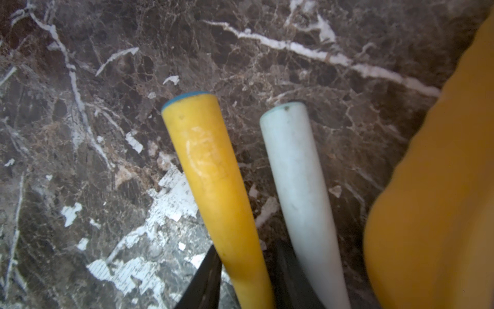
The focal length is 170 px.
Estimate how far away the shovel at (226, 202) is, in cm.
7.0
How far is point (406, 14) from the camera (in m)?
0.102
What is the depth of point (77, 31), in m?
0.151
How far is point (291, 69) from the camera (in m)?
0.111
